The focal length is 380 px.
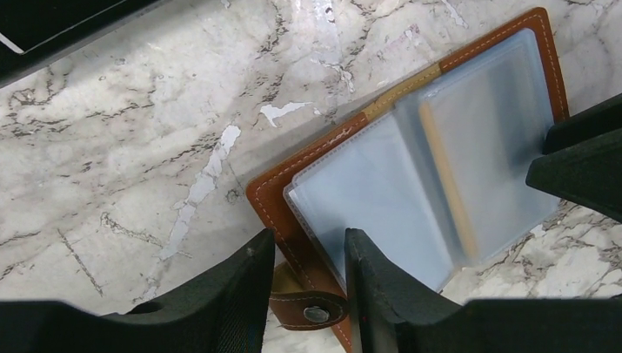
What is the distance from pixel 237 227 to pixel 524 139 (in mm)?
140

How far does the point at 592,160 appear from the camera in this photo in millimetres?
139

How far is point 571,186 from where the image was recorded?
0.489ft

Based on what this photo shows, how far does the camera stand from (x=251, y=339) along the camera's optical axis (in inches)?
3.87

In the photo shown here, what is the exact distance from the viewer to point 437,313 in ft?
0.23

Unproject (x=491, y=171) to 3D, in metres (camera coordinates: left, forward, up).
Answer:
(-0.086, 0.174, 0.002)

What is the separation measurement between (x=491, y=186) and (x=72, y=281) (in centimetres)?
18.7

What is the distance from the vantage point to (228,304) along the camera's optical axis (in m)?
0.08

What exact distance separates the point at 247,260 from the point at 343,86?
0.287ft

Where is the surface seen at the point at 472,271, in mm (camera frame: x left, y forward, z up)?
(-90, 203, -53)

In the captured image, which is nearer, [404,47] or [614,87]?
[404,47]

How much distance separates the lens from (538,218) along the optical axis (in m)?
0.19

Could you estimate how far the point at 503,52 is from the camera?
0.16 m

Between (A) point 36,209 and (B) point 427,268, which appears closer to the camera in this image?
(A) point 36,209

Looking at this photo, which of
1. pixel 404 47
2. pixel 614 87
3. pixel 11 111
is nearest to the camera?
pixel 11 111

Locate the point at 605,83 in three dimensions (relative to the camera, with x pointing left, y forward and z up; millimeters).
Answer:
(-157, 194, 50)

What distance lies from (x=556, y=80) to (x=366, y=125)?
0.10 m

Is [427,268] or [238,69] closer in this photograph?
[238,69]

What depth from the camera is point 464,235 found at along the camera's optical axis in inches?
6.99

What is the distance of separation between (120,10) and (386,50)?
100 mm

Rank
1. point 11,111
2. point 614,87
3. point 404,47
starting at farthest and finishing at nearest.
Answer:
point 614,87, point 404,47, point 11,111

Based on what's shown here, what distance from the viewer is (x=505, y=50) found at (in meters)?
0.16

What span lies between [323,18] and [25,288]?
15.7cm
